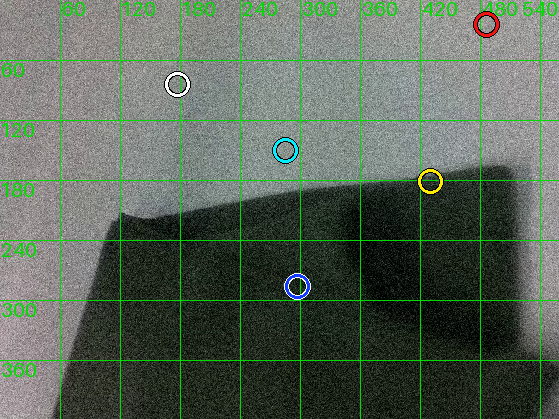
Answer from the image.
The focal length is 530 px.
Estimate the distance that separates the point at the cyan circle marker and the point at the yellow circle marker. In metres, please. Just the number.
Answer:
0.093
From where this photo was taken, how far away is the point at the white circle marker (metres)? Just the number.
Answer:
0.382
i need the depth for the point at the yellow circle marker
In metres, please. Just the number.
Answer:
0.232
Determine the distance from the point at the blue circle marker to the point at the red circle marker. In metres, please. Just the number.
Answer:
0.146
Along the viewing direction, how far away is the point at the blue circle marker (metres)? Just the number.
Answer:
0.250
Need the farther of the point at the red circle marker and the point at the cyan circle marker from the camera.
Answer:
point at the cyan circle marker
